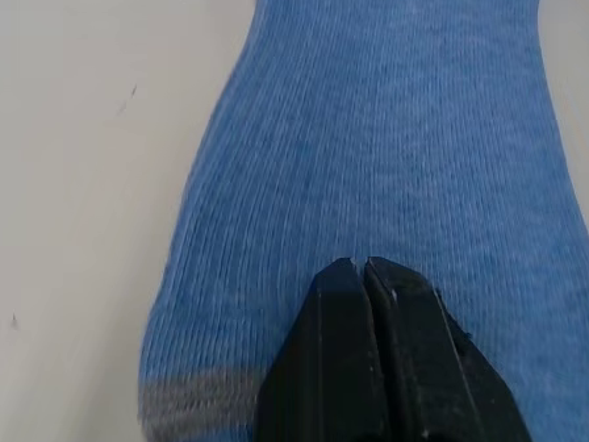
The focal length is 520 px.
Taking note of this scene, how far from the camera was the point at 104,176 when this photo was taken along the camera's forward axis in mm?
124

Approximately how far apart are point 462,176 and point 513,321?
0.109 ft

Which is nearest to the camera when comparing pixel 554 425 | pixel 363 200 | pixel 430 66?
pixel 554 425

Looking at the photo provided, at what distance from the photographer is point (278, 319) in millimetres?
90

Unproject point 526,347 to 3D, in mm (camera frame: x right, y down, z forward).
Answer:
(40, 22, 88)

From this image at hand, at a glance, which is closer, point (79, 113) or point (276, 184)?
point (276, 184)

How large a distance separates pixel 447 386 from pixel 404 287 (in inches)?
0.82

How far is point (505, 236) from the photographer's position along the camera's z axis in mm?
101

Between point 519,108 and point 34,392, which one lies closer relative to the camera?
point 34,392

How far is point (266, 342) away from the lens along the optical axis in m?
0.09

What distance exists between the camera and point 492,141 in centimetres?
11.4

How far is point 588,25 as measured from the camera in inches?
5.74

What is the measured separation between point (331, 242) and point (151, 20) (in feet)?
0.33

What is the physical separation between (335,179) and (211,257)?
3.1cm

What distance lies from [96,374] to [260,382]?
0.04 metres

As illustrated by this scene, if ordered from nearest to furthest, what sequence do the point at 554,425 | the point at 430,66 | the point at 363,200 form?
the point at 554,425, the point at 363,200, the point at 430,66

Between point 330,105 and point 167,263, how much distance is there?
2.09 inches

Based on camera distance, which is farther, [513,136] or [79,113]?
[79,113]

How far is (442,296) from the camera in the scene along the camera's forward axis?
0.311 ft

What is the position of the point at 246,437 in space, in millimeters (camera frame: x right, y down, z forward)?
(-7, 33, 79)

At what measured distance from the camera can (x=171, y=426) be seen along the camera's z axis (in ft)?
0.28

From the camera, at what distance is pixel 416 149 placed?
11.5 centimetres

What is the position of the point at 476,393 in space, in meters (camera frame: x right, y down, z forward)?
(0.022, 0.021, 0.062)
